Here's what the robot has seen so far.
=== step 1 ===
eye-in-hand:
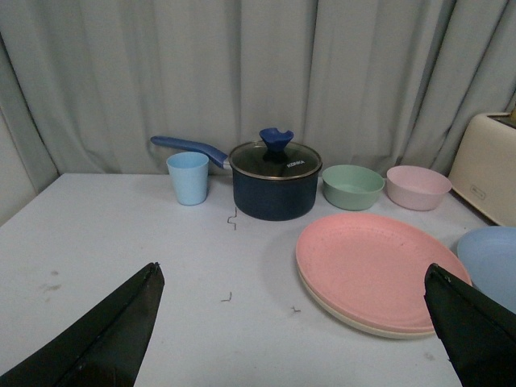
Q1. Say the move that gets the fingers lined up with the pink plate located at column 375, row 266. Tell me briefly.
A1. Adjust 16.2 cm to the right and 24.9 cm down.

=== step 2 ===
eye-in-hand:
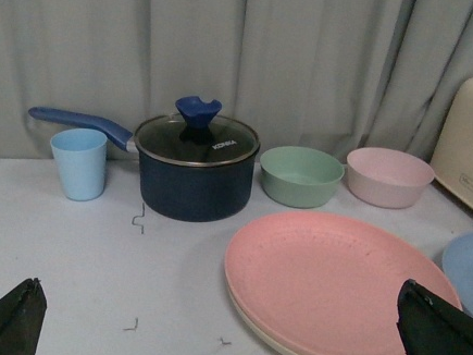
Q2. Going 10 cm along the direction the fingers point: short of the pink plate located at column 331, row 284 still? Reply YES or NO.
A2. YES

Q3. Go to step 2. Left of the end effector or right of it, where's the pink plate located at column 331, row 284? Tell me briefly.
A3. Should be right.

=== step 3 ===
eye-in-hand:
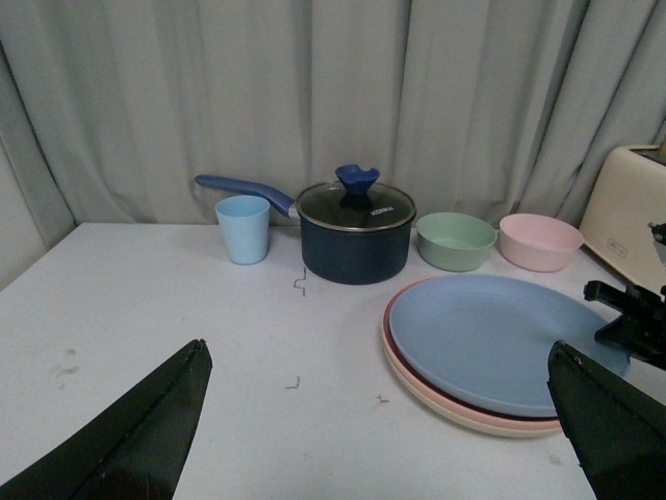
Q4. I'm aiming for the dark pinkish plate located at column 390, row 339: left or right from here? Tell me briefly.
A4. Hmm, right.

